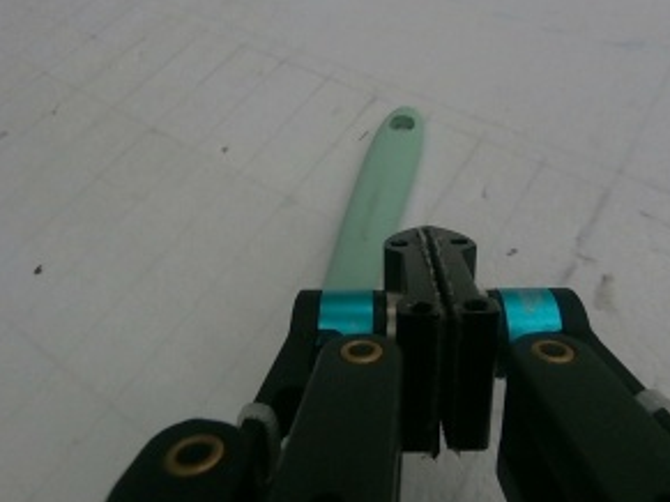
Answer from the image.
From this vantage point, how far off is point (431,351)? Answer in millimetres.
75 millimetres

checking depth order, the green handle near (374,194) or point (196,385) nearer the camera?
point (196,385)

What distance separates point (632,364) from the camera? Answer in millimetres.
112 millimetres

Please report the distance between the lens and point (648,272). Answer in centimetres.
12.3 centimetres

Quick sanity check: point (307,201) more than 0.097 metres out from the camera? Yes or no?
yes

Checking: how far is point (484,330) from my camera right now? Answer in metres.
0.074 metres

